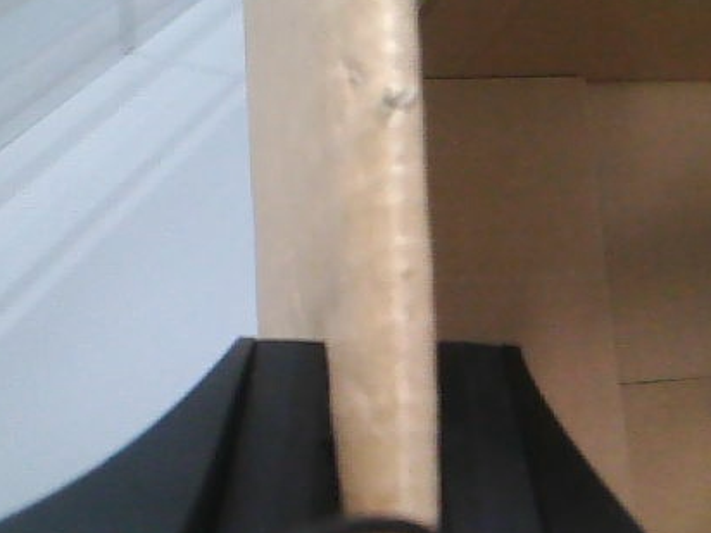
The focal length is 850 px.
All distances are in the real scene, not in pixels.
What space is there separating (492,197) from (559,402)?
3.34 inches

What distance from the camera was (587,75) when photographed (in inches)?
14.22

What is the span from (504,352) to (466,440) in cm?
1.8

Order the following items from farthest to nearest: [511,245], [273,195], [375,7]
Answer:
[511,245] → [273,195] → [375,7]

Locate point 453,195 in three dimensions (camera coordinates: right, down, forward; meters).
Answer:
(0.038, -0.028, 0.333)

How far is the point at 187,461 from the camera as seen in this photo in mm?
83

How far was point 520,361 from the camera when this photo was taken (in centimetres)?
10.4

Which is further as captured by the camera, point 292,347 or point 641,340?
point 641,340

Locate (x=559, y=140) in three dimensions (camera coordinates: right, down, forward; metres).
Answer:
(0.086, -0.053, 0.355)

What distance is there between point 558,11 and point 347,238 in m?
0.232

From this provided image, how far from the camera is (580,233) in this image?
35.1 cm

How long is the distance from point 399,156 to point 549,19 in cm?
23.8

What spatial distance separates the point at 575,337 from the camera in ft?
1.139

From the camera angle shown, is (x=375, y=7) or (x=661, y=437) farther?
(x=661, y=437)

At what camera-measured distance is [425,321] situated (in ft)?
0.284

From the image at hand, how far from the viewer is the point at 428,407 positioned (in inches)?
3.31

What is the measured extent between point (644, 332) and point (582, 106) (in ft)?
0.325

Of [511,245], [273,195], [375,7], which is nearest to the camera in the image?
[375,7]

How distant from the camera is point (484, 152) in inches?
13.59

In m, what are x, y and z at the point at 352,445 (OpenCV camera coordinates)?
(0.000, 0.018, 0.088)

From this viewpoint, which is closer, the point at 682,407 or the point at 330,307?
the point at 330,307

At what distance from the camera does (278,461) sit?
3.46 inches

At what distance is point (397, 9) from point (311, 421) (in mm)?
45
